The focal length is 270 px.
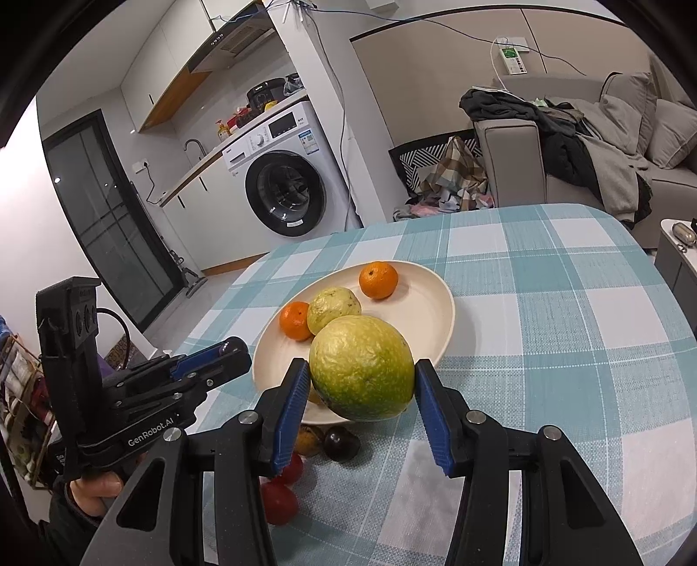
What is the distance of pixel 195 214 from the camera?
5.935ft

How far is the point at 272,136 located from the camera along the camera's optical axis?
1.139 m

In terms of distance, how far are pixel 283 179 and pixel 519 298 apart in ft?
4.908

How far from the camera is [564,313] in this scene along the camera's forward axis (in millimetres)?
177

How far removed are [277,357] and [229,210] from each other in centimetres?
181.0

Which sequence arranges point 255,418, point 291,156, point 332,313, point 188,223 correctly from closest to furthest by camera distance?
point 255,418, point 332,313, point 291,156, point 188,223

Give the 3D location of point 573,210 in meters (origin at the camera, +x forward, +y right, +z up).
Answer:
(0.279, 0.309, 0.129)

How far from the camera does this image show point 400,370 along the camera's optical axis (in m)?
0.105

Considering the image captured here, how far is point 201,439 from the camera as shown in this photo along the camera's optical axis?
0.218 ft

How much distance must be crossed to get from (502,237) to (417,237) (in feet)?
0.400

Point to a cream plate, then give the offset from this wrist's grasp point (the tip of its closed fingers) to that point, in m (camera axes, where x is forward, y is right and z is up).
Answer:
[427,305], offset (0.115, 0.062, 0.031)

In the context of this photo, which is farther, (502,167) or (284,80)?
(284,80)

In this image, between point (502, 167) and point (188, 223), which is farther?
point (188, 223)

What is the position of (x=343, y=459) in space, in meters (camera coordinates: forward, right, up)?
(0.151, -0.011, -0.103)

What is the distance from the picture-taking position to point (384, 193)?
4.339ft

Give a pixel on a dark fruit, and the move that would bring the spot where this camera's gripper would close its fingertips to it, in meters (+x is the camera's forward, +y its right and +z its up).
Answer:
(342,442), offset (0.024, -0.013, -0.055)

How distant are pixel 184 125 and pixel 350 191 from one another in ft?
6.978

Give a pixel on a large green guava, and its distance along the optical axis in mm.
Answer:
[362,368], 101 mm

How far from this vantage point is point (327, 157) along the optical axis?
1168 mm

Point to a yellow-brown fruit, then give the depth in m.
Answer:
(309,440), 0.159 m

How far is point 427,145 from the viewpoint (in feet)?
4.411
